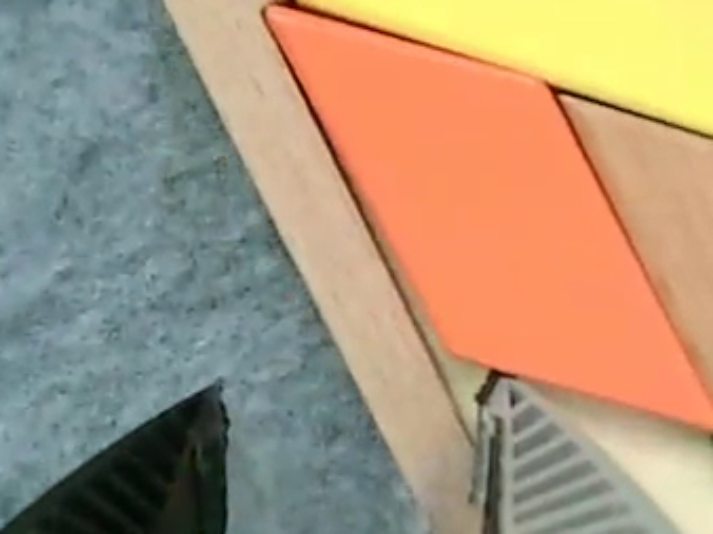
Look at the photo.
Could you estimate how far the surface at (x=344, y=7) is from the camera?
I'd say 115 millimeters.
Could you estimate how far the surface at (x=294, y=484) is from the camera?
I'd say 135 millimeters.
Could you estimate how far the surface at (x=697, y=269) is from the camera?
I'd say 120 millimeters.
Could you estimate how far the surface at (x=557, y=399) is from the camera?
I'd say 130 millimeters.
Could you estimate how far the surface at (x=298, y=355) is from the camera?
I'd say 132 millimeters.
Could you estimate how far the surface at (x=374, y=323) is from the camera?
I'd say 123 millimeters.
